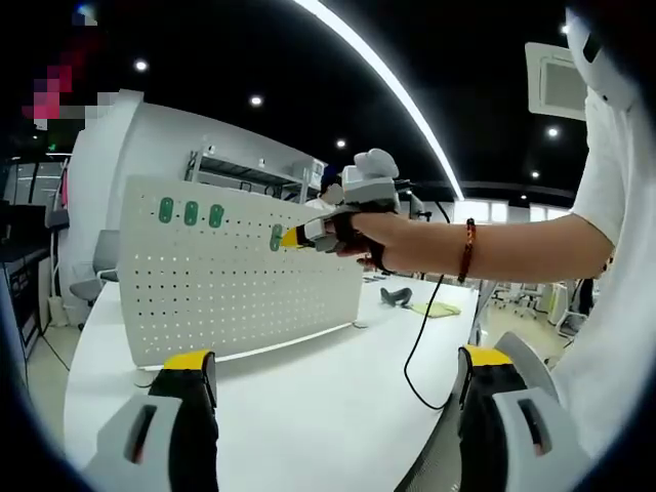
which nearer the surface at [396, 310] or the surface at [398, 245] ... surface at [398, 245]
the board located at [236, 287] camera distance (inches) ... 16.6
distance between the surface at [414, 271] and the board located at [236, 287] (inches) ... 14.1
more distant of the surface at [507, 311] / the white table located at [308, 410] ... surface at [507, 311]
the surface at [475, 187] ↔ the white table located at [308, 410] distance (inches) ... 231.8
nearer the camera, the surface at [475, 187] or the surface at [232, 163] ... surface at [232, 163]
